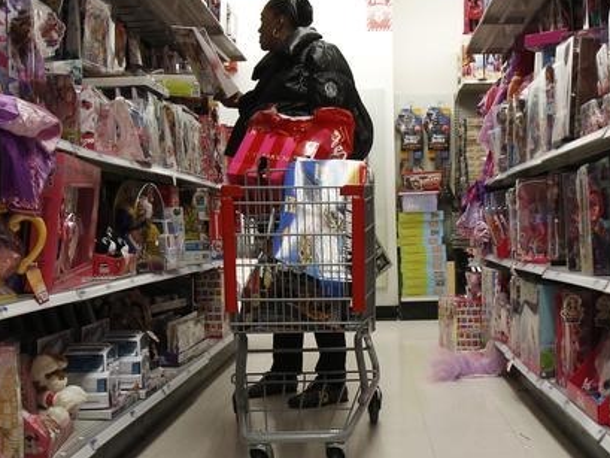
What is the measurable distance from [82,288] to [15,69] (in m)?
0.68

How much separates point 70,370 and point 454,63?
216 inches

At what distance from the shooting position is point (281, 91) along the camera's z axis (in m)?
3.10

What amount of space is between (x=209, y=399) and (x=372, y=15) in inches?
173

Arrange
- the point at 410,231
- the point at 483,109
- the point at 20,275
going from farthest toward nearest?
the point at 410,231 > the point at 483,109 > the point at 20,275

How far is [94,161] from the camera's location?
2.43 meters

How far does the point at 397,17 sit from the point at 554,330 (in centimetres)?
473

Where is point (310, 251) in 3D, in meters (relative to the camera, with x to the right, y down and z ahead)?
(0.02, 0.08, 2.28)

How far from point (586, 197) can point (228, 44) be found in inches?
120

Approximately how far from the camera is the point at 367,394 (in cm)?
244

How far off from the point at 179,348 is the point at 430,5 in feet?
16.0

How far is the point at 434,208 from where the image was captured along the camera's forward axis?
6438 mm

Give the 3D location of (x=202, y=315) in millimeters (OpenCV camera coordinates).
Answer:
(-595, 502, 3860)

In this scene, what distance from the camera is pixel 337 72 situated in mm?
3047

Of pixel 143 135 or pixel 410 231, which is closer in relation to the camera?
pixel 143 135

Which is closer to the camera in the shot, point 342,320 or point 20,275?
point 20,275

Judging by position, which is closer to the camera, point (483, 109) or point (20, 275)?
point (20, 275)

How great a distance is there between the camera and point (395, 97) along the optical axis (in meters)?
6.71

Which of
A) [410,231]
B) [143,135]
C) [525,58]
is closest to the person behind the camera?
[143,135]

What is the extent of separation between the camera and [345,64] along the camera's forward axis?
3117mm

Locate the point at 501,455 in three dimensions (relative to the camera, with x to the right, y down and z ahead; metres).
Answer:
(0.73, 0.84, 2.46)

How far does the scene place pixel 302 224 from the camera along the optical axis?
7.51ft

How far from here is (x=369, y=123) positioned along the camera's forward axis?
121 inches
